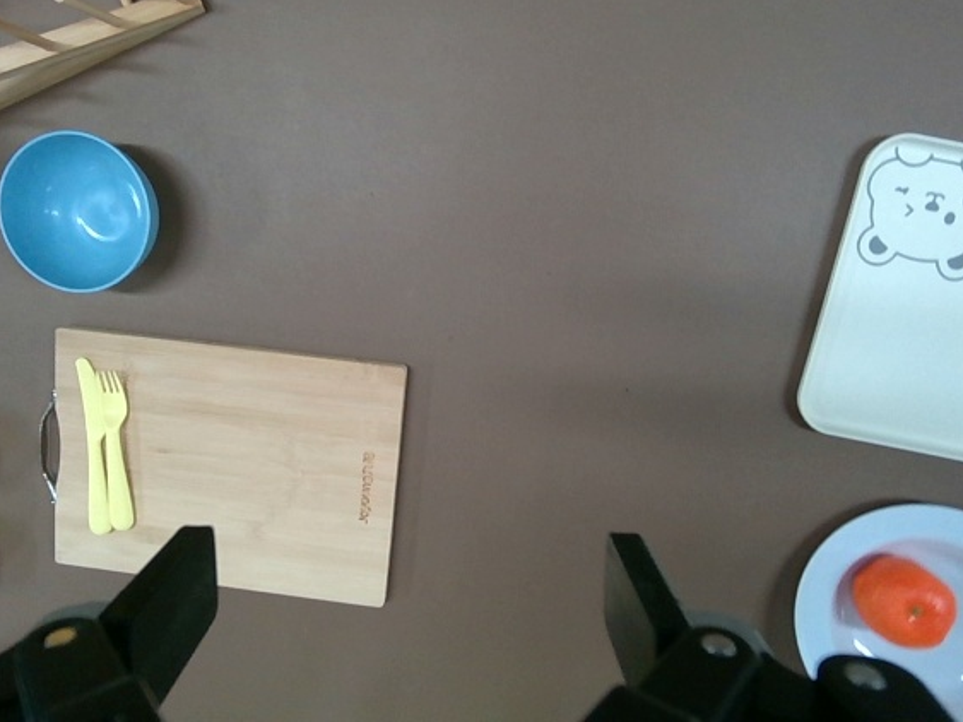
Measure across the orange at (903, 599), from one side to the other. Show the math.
True size: about 7.1 cm
Edge pixels: (881, 634), (925, 568)
Size in the image = sqrt((925 - 881)^2 + (634 - 568)^2) = 79 px
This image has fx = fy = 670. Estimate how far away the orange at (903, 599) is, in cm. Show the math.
Distance = focal length * true size / size in the image = 670 * 7.1 / 79 = 60.2 cm
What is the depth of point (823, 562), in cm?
61.4
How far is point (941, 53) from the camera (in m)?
0.549
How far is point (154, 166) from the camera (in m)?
0.598
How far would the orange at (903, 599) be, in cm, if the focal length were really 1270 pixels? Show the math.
Distance = focal length * true size / size in the image = 1270 * 7.1 / 79 = 114.1 cm
